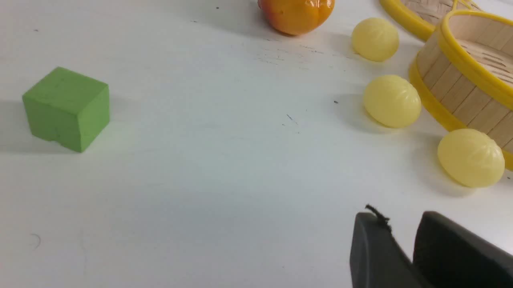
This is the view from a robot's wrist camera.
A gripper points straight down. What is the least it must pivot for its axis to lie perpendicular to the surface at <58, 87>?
3 deg
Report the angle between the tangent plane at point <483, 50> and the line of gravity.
83 deg
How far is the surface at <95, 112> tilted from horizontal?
90 deg
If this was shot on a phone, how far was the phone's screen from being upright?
44 deg
